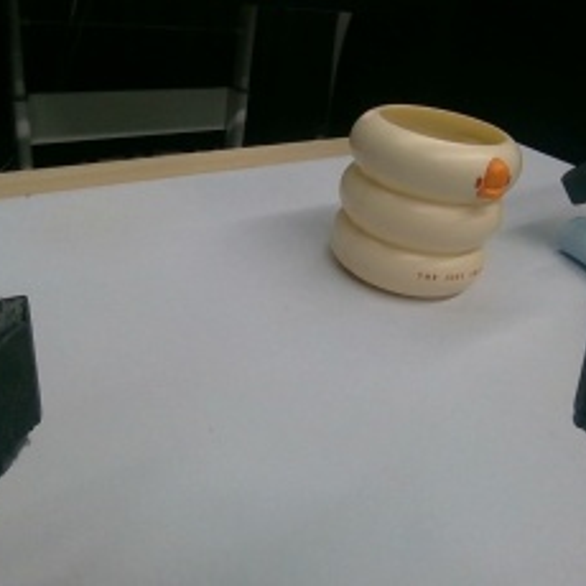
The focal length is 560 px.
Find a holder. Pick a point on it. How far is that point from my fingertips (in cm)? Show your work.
Where the fingertips would meet: at (304, 316), depth ≈ 11.4 cm
Holder: at (424, 205), depth ≈ 31.5 cm
Forward = object depth − fingertip depth = 31.5 − 11.4 = 20.1 cm
Right of the fingertips ≈ 8.5 cm
Down from the fingertips ≈ -5.0 cm
Total distance = √(forward² + right² + down²) = √(20.1² + 8.5² + (-5.0)²) = 22.4 cm
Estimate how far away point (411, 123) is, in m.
0.365
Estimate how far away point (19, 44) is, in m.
1.443
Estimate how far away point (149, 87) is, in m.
1.791
